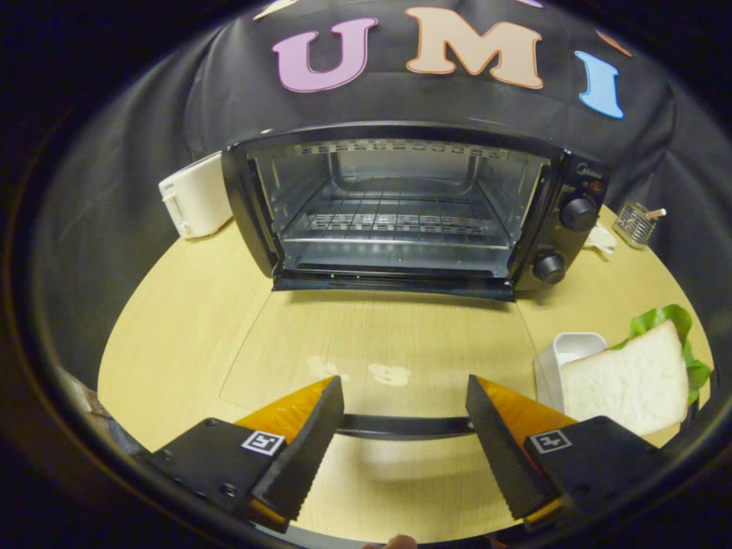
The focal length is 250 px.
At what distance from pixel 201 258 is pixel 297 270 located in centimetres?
25.8

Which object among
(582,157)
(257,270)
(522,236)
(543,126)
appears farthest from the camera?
(543,126)

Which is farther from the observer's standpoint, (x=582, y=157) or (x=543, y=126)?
(x=543, y=126)

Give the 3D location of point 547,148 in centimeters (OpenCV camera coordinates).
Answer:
(13.1, -11.6, 12.9)

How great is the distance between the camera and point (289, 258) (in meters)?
0.276

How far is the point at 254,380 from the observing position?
20.8cm

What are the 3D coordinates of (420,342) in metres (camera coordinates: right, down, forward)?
(0.051, 0.075, 0.227)

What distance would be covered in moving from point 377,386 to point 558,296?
0.825 feet

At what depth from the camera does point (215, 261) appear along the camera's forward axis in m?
0.370

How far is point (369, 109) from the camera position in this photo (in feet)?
1.651

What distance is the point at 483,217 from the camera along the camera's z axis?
0.297 meters

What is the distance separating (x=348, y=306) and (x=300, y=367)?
9.3 cm

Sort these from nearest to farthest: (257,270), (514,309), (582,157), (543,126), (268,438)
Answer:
(268,438)
(582,157)
(514,309)
(257,270)
(543,126)

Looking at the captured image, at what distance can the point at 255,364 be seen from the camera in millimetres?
223

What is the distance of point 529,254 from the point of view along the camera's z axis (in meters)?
0.197

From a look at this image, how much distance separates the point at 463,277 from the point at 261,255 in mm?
213

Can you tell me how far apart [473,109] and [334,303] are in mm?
603

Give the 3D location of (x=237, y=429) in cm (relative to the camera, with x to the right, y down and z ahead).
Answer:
(-5.5, 6.7, 6.9)

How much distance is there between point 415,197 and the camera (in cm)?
37.4

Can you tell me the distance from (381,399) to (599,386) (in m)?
0.191

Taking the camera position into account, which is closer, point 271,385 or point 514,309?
point 271,385

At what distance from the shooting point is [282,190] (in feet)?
0.810

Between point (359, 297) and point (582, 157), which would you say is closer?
point (582, 157)
